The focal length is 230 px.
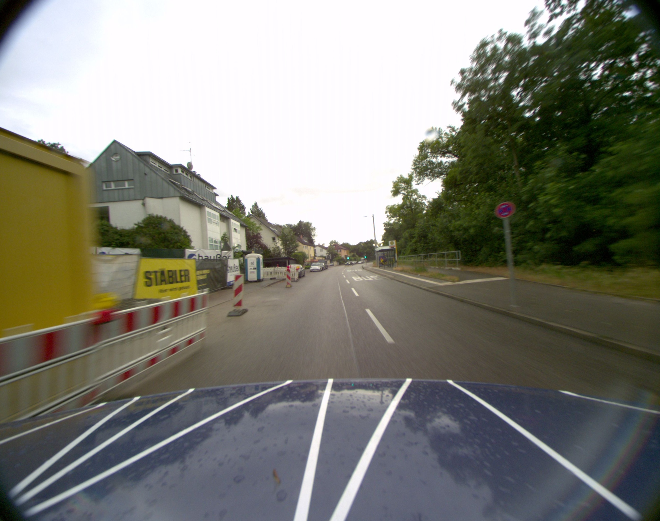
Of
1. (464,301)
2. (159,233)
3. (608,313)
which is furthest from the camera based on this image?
(159,233)

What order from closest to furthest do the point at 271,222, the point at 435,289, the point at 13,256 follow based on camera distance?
1. the point at 13,256
2. the point at 435,289
3. the point at 271,222

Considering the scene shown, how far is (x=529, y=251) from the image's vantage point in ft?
38.0

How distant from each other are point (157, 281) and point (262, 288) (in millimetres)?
6870

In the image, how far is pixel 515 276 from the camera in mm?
11156

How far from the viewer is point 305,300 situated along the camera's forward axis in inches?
406

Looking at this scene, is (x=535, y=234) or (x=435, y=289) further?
(x=535, y=234)

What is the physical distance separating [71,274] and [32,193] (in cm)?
88

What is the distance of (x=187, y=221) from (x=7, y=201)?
23.4 meters

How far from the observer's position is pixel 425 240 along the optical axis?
89.3 feet

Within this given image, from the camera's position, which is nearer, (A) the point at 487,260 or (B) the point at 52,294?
(B) the point at 52,294

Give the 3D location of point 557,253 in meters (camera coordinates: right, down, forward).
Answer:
(10.10, -0.41, 10.34)

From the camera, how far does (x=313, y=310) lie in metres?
8.12

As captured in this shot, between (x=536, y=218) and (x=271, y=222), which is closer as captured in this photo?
(x=536, y=218)

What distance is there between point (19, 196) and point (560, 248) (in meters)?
15.9

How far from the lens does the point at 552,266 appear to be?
1043cm

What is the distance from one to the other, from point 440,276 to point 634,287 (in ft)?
27.6

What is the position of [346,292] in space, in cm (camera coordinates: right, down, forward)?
(79, 155, 1229)

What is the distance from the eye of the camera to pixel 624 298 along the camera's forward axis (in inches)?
241

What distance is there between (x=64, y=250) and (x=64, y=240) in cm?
11

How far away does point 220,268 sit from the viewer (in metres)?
13.6

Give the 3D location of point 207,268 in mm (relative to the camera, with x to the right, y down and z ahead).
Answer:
(-6623, 304, 12448)

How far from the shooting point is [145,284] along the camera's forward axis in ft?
27.3
